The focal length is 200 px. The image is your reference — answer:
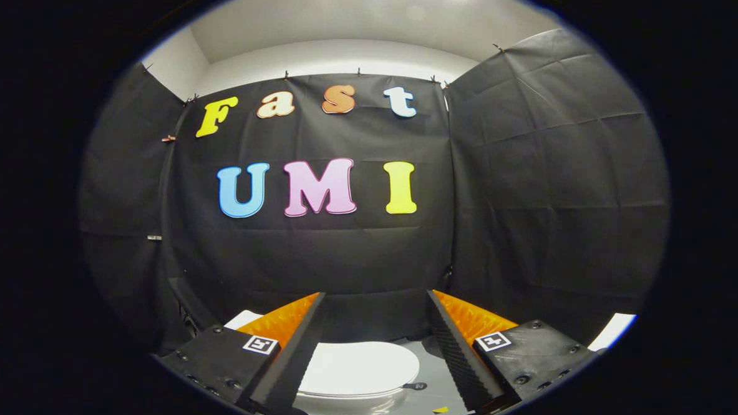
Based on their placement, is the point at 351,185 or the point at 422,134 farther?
the point at 422,134

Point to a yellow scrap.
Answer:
[440,409]

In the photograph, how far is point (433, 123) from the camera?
3.850ft

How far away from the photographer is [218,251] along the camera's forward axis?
83.5 centimetres

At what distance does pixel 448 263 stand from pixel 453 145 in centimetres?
83.6

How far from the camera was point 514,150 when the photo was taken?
75.8 cm

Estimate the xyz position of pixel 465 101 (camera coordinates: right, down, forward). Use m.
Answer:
(0.622, -0.811, 1.072)

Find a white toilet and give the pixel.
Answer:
(354,403)

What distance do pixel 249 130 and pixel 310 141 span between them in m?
0.410

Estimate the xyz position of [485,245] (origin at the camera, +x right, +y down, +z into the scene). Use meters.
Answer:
(0.578, 0.217, 0.891)

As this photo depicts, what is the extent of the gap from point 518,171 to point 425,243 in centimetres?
62.5

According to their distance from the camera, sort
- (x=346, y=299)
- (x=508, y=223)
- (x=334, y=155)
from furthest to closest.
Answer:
(x=334, y=155) → (x=346, y=299) → (x=508, y=223)

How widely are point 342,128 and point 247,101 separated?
739 millimetres

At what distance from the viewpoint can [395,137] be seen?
110.1cm

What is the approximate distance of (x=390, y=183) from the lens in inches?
40.84

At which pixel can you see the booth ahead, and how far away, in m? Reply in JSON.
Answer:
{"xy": [322, 253], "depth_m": 0.919}

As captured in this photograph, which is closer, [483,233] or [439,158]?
[483,233]

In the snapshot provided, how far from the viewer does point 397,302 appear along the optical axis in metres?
0.939

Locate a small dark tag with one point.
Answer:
(416, 386)

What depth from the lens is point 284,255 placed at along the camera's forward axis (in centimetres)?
89.0

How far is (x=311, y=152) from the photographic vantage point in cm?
100.5
